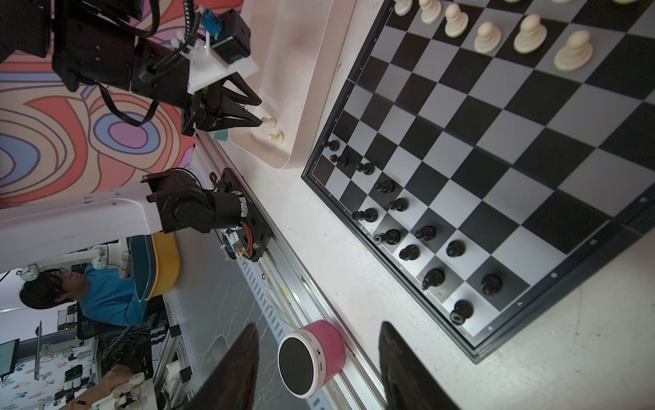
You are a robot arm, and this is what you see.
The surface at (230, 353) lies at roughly 7.6cm from the camera.
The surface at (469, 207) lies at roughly 18.0cm from the camera.
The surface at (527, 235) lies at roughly 15.7cm from the camera.
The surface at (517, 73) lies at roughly 16.2cm from the camera.
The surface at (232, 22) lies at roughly 21.3cm from the camera.
